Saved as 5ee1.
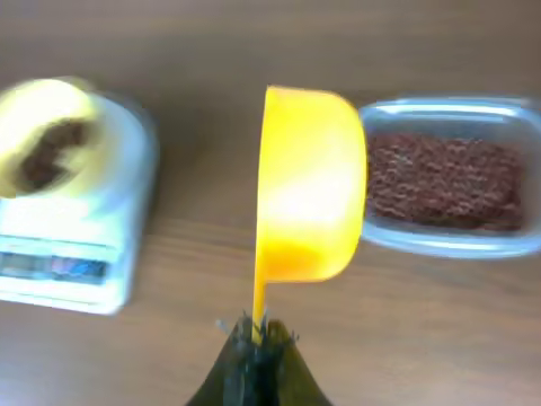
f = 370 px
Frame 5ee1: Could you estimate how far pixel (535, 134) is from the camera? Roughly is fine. Approx. 11in.
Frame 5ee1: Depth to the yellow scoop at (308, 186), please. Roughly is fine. Approx. 4in.
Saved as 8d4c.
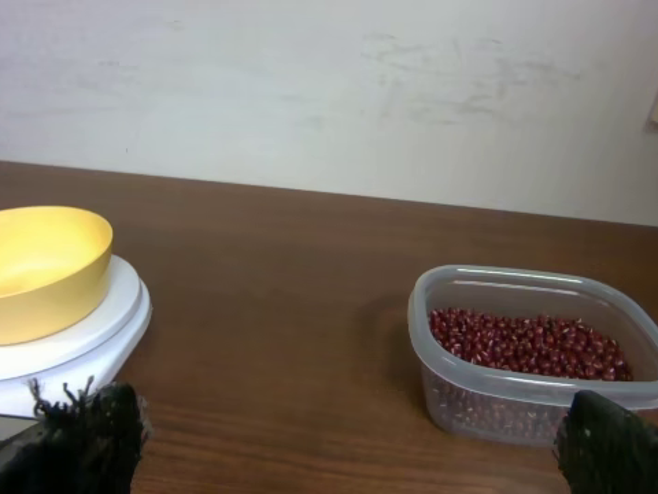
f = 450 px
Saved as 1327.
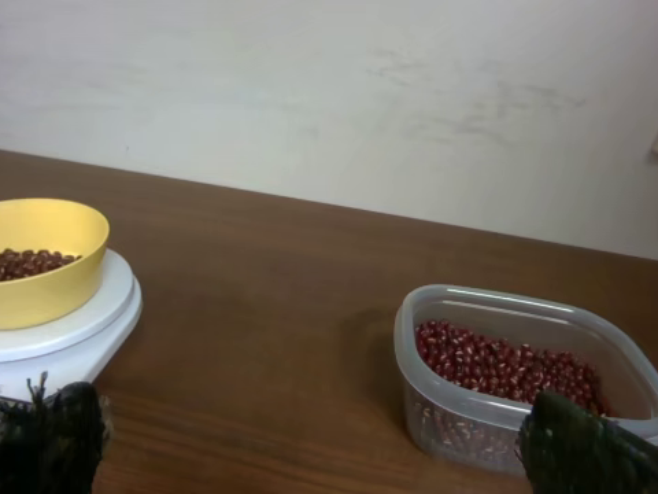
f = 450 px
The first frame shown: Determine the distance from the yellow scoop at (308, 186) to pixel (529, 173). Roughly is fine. Approx. 10in.
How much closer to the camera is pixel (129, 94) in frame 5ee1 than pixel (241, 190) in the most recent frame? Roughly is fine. 8in.
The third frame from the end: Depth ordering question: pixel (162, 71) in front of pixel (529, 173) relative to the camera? No.
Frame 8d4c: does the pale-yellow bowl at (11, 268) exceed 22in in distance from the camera No.
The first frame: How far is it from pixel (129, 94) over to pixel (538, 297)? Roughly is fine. Approx. 18in.
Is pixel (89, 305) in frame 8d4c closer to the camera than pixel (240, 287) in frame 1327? Yes.
